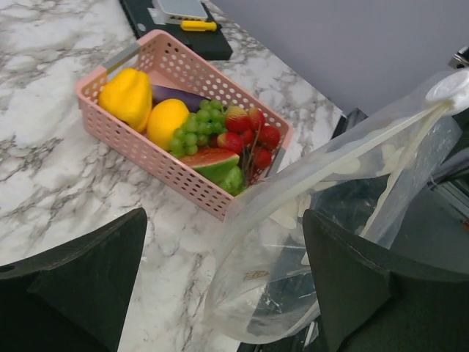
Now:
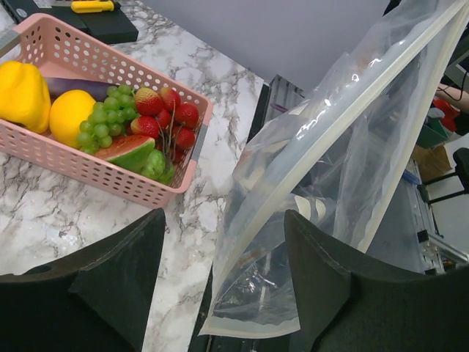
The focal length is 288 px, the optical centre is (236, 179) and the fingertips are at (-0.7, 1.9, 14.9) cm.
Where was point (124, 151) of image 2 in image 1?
[210, 162]
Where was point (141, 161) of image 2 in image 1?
[222, 174]
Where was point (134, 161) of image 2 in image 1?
[216, 173]
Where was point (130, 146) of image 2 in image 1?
[215, 158]
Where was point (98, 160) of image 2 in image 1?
[184, 165]
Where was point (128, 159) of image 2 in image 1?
[211, 170]
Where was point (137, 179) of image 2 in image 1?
[214, 189]
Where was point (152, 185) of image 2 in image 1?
[227, 198]
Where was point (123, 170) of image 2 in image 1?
[204, 179]
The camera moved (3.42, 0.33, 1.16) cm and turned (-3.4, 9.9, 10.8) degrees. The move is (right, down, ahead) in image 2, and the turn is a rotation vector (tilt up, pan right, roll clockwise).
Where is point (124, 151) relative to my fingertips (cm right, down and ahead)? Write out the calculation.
Same point in image 1: (210, 162)
Lens distortion: small
Without the rotation = (210, 162) rotated by (3.4, -9.9, -10.8) degrees = (154, 154)
Disparity in x = 154 − 124 = 30 px
Pixels from centre = 154 − 236 = -82 px
Depth = (focal length × move right − pixels from centre × move ahead) ÷ disparity = (288 × 3.42 − (-82) × 1.16) ÷ 30 = (984.96 − (-95.12)) ÷ 30 = 1080.08 ÷ 30 = 36.0 cm
Right of the camera = (x − centre x) × depth ÷ focal length = (124 − 236) × 36.0 ÷ 288 = -14.0 cm
Down from the camera = (y − centre y) × depth ÷ focal length = (151 − 179) × 36.0 ÷ 288 = -3.5 cm
From the fingertips = (right, down, depth) − fingertips = (-14.0, -3.5, 36.0) − (-0.7, 1.9, 14.9) = (-13.3, -5.4, 21.1) cm
If I closed now, would that point be between the fingertips? no
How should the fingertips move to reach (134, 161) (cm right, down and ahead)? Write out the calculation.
Same point in image 1: (216, 173)
Lens distortion: small
Without the rotation = (216, 173) rotated by (3.4, -9.9, -10.8) degrees = (163, 164)
Disparity in x = 163 − 134 = 29 px
Pixels from centre = 163 − 236 = -73 px
Depth = (focal length × move right − pixels from centre × move ahead) ÷ disparity = (288 × 3.42 − (-73) × 1.16) ÷ 29 = (984.96 − (-84.68)) ÷ 29 = 1069.64 ÷ 29 = 36.9 cm
Right of the camera = (x − centre x) × depth ÷ focal length = (134 − 236) × 36.9 ÷ 288 = -13.1 cm
Down from the camera = (y − centre y) × depth ÷ focal length = (161 − 179) × 36.9 ÷ 288 = -2.3 cm
From the fingertips = (right, down, depth) − fingertips = (-13.1, -2.3, 36.9) − (-0.7, 1.9, 14.9) = (-12.4, -4.2, 22.0) cm
If I closed now, would that point be between the fingertips? no
